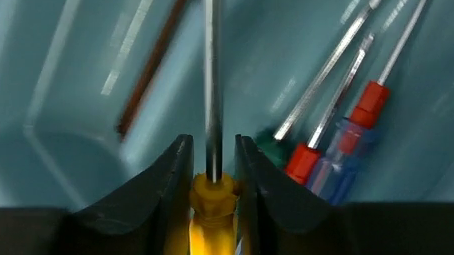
<question>If the arm drove the camera straight at either of the green-handled screwdriver at (x=272, y=141) or the yellow-handled screwdriver at (x=212, y=251) at the same speed, which would leave less time to stop before impact?</question>
<answer>The yellow-handled screwdriver</answer>
<question>If a flash went off at the camera, which object would its light reach last, the yellow-handled screwdriver at (x=212, y=251) or the green-handled screwdriver at (x=272, y=141)?</question>
<answer>The green-handled screwdriver</answer>
